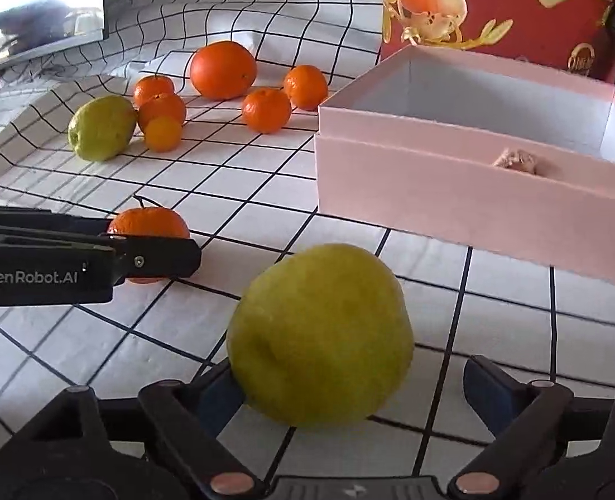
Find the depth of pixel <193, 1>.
53.1 cm
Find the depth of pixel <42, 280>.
11.4 cm
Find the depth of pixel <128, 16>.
54.2 cm
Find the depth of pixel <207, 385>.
10.4 cm
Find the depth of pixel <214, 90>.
42.4 cm
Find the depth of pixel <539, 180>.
17.2 cm
